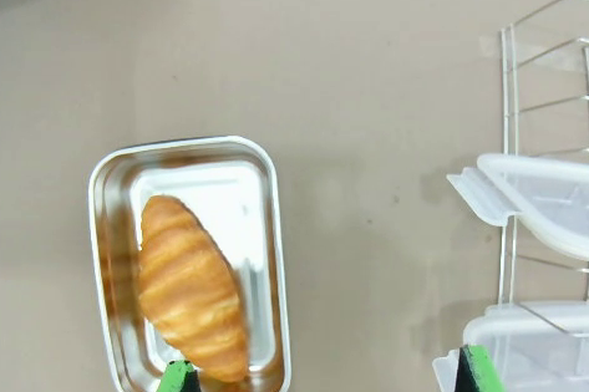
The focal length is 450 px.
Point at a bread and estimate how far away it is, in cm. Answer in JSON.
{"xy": [191, 300], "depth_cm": 29.6}
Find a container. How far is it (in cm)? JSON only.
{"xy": [222, 176], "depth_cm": 32.7}
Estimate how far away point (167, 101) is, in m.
0.32
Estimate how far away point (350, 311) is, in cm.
34.9
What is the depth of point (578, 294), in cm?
35.6
